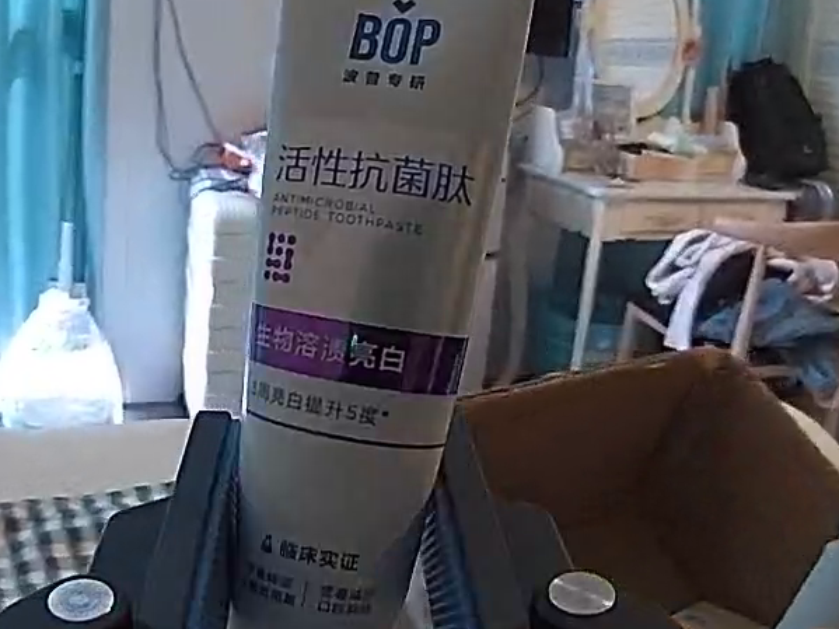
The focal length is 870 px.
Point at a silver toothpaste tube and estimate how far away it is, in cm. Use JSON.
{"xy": [378, 293], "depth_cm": 10.2}
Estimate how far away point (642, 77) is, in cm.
245.3
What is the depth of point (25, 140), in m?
2.16
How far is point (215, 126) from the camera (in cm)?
222.3
